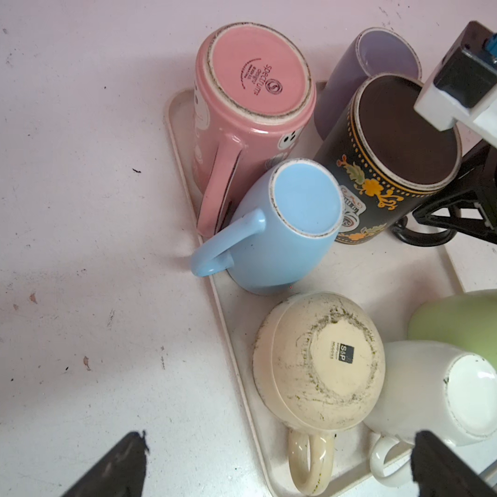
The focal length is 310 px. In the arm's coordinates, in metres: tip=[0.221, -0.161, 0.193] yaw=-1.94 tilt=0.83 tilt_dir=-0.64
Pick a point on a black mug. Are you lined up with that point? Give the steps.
Black mug: at (389, 157)
Where the gripper would land if it went straight down: (213, 411)
Offset right in the image ≈ 0.109 m
Offset up in the image ≈ 0.172 m
Image right, in the arm's axes = (cos(yaw), sin(yaw)) = (cos(-1.94), sin(-1.94)) = (-0.361, -0.933)
Image up, in the arm's axes = (-sin(yaw), cos(yaw)) = (0.933, -0.361)
Move = offset right × image right + offset up × image up = 0.109 × (-0.361, -0.933) + 0.172 × (0.933, -0.361) = (0.121, -0.164) m
Goal = tip + move = (0.221, -0.161) + (0.121, -0.164) = (0.342, -0.325) m
Length of the move = √(0.121² + (-0.164)²) = 0.204 m
Lined up (within 0.02 m)? 0.204 ≥ 0.02, so no
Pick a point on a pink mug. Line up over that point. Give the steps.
Pink mug: at (256, 91)
Where the gripper would land if it went straight down: (213, 411)
Offset right in the image ≈ 0.004 m
Offset up in the image ≈ 0.196 m
Image right, in the arm's axes = (cos(yaw), sin(yaw)) = (cos(-1.94), sin(-1.94)) = (-0.361, -0.933)
Image up, in the arm's axes = (-sin(yaw), cos(yaw)) = (0.933, -0.361)
Move = offset right × image right + offset up × image up = 0.004 × (-0.361, -0.933) + 0.196 × (0.933, -0.361) = (0.181, -0.074) m
Goal = tip + move = (0.221, -0.161) + (0.181, -0.074) = (0.402, -0.235) m
Length of the move = √(0.181² + (-0.074)²) = 0.196 m
Lined up already (within 0.02 m)? 0.196 ≥ 0.02, so no
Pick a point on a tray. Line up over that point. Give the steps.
Tray: at (389, 276)
Where the gripper would land if it went straight down: (213, 411)
Offset right in the image ≈ 0.182 m
Offset up in the image ≈ 0.126 m
Image right, in the arm's axes = (cos(yaw), sin(yaw)) = (cos(-1.94), sin(-1.94)) = (-0.361, -0.933)
Image up, in the arm's axes = (-sin(yaw), cos(yaw)) = (0.933, -0.361)
Move = offset right × image right + offset up × image up = 0.182 × (-0.361, -0.933) + 0.126 × (0.933, -0.361) = (0.052, -0.215) m
Goal = tip + move = (0.221, -0.161) + (0.052, -0.215) = (0.273, -0.376) m
Length of the move = √(0.052² + (-0.215)²) = 0.221 m
Lined up already (within 0.02 m)? 0.221 ≥ 0.02, so no
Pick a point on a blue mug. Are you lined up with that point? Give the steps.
Blue mug: at (274, 241)
Where the gripper would land if it went straight down: (213, 411)
Offset right in the image ≈ 0.024 m
Offset up in the image ≈ 0.106 m
Image right, in the arm's axes = (cos(yaw), sin(yaw)) = (cos(-1.94), sin(-1.94)) = (-0.361, -0.933)
Image up, in the arm's axes = (-sin(yaw), cos(yaw)) = (0.933, -0.361)
Move = offset right × image right + offset up × image up = 0.024 × (-0.361, -0.933) + 0.106 × (0.933, -0.361) = (0.090, -0.061) m
Goal = tip + move = (0.221, -0.161) + (0.090, -0.061) = (0.311, -0.222) m
Length of the move = √(0.090² + (-0.061)²) = 0.109 m
Lined up (within 0.02 m)? 0.109 ≥ 0.02, so no
